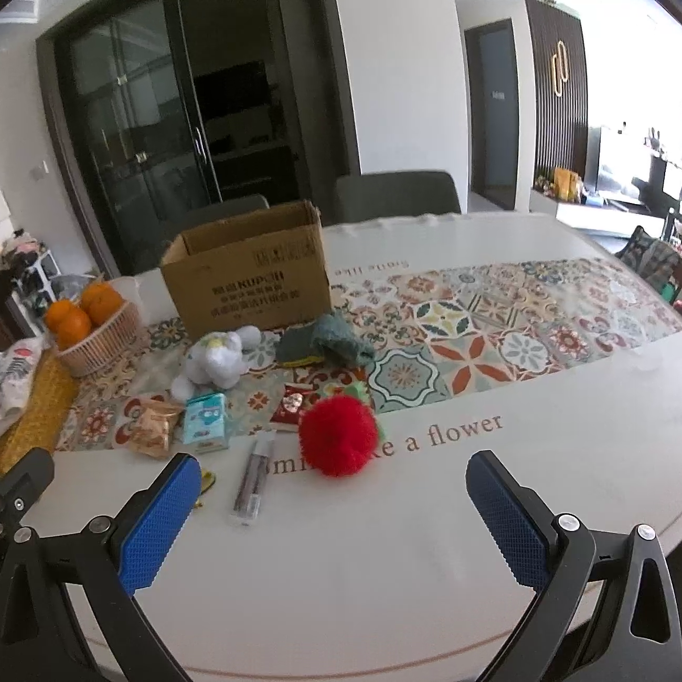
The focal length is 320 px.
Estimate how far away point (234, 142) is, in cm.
281.1
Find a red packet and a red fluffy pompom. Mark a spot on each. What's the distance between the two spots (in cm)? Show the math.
Red packet: pixel (291, 408), depth ~ 35.9 cm
Red fluffy pompom: pixel (338, 433), depth ~ 29.1 cm
Gap across the image ~ 5.3 cm
Depth gap = 35.9 - 29.1 = 6.8 cm
Distance = sqrt(gap across the image**2 + depth gap**2) = sqrt(5.3**2 + 6.8**2) = 8.6 cm
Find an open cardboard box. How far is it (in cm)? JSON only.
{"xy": [246, 277], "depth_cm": 42.2}
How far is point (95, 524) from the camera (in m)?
0.063
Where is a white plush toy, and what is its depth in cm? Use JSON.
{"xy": [218, 359], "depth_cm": 37.5}
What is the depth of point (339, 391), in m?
0.389
